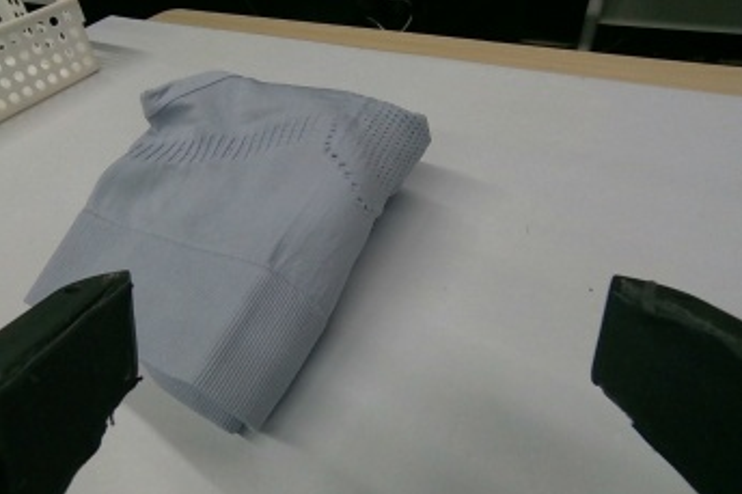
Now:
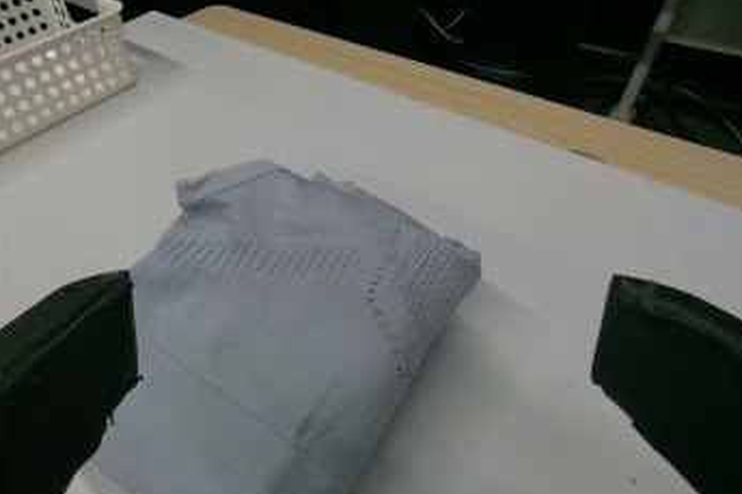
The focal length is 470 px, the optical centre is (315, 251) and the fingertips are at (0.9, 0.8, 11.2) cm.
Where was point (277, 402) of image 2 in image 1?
[248, 242]
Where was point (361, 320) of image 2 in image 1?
[320, 167]
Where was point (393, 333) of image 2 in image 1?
[350, 170]
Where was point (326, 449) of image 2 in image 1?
[299, 272]
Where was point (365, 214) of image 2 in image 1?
[317, 92]
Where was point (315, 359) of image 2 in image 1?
[282, 205]
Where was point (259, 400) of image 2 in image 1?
[232, 244]
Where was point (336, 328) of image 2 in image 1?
[298, 179]
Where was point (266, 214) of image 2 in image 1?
[227, 110]
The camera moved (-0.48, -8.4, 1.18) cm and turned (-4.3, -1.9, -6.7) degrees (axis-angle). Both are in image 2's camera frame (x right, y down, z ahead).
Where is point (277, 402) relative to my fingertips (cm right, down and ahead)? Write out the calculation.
In image 1: (248, 242)
Lens distortion: small
Corrected for the turn = (248, 242) rotated by (4.3, 1.9, 6.7) degrees = (267, 200)
Parallax in y = 200 - 402 = -202 px
Pixels from centre = 200 - 251 = -51 px
Depth = (focal length * move down - pixels from centre * move ahead) / parallax = (470 * (-8.4) - (-51) * 1.18) / (-202) = (-3948 - (-60.18)) / (-202) = -3887.82 / (-202) = 19.2 cm
Right of the camera = (x - centre x) * depth / focal length = (277 - 315) * 19.2 / 470 = -1.6 cm
Down from the camera = (y - centre y) * depth / focal length = (402 - 251) * 19.2 / 470 = 6.2 cm
Offset = (right, down, depth) - fingertips = (-1.6, 6.2, 19.2) - (0.9, 0.8, 11.2) = (-2.5, 5.4, 8.0) cm
Between the fingers? no
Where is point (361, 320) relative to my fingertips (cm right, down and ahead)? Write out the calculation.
In image 1: (320, 167)
Lens distortion: small
Corrected for the turn = (320, 167) rotated by (4.3, 1.9, 6.7) degrees = (348, 132)
Parallax in y = 132 - 320 = -188 px
Pixels from centre = 132 - 251 = -119 px
Depth = (focal length * move down - pixels from centre * move ahead) / parallax = (470 * (-8.4) - (-119) * 1.18) / (-188) = (-3948 - (-140.42)) / (-188) = -3807.58 / (-188) = 20.3 cm
Right of the camera = (x - centre x) * depth / focal length = (361 - 315) * 20.3 / 470 = 2.0 cm
Down from the camera = (y - centre y) * depth / focal length = (320 - 251) * 20.3 / 470 = 3.0 cm
Offset = (right, down, depth) - fingertips = (2.0, 3.0, 20.3) - (0.9, 0.8, 11.2) = (1.1, 2.2, 9.1) cm
Between the fingers? no
